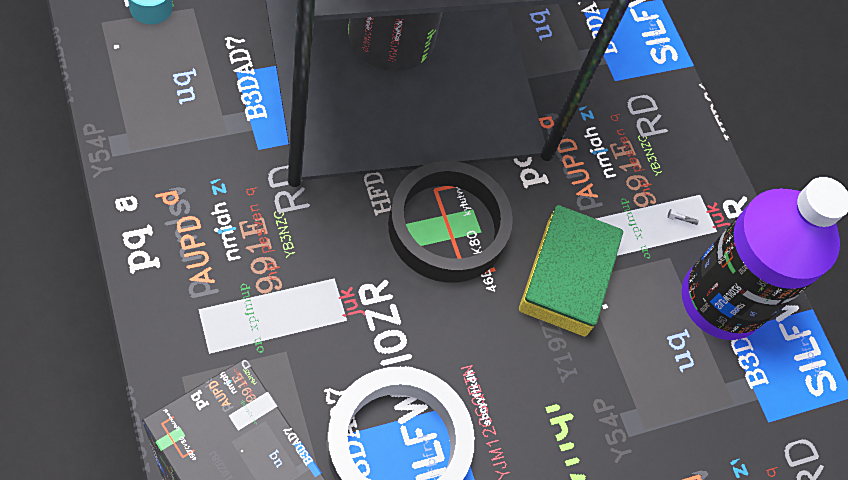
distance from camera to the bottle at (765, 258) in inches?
28.1 inches
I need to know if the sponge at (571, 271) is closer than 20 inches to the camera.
no
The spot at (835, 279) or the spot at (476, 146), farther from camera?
the spot at (835, 279)
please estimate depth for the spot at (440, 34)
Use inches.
35.5 inches
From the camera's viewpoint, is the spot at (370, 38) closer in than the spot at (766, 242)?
no
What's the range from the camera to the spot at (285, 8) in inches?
35.1 inches
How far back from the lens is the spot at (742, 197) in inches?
34.6 inches
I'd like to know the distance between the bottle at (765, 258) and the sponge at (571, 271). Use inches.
5.8 inches
